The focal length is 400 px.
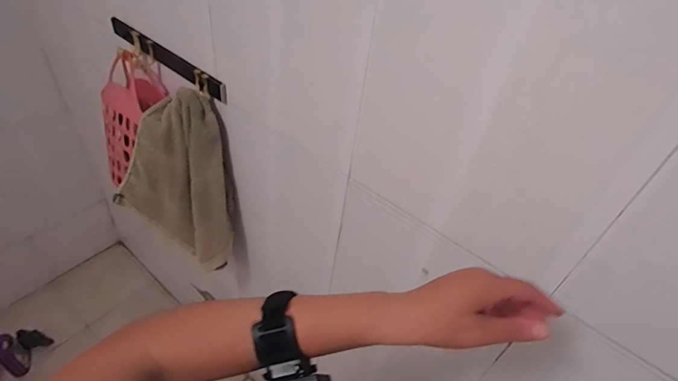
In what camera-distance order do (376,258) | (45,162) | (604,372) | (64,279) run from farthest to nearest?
(64,279) > (45,162) > (376,258) > (604,372)

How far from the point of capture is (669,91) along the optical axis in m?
0.306

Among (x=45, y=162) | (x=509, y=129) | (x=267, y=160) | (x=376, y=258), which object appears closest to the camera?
(x=509, y=129)

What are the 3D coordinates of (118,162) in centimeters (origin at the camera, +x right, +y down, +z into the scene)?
(-43.6, -5.5, 79.2)

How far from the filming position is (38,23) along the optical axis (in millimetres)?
1054

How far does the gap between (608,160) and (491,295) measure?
0.544ft

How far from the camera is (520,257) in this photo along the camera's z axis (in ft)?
1.488

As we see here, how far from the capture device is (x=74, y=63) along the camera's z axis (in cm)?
117.0

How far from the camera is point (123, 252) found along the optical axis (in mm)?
1599

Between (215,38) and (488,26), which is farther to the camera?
(215,38)

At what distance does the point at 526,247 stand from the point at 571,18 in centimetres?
23.8

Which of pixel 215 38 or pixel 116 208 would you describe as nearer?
pixel 215 38

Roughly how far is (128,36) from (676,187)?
33.85 inches

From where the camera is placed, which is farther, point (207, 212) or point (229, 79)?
point (207, 212)

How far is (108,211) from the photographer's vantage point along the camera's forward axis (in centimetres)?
150.4

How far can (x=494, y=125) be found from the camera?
411 mm

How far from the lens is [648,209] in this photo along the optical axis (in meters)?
0.354

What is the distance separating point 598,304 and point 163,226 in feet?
2.466

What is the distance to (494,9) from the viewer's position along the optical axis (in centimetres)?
36.2

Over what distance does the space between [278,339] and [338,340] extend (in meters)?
0.049

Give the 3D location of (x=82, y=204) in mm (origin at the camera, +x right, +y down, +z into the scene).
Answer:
(-914, 48, 1432)

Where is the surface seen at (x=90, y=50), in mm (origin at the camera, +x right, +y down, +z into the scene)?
(-718, -405, 1158)

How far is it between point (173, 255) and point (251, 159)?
115.4 centimetres
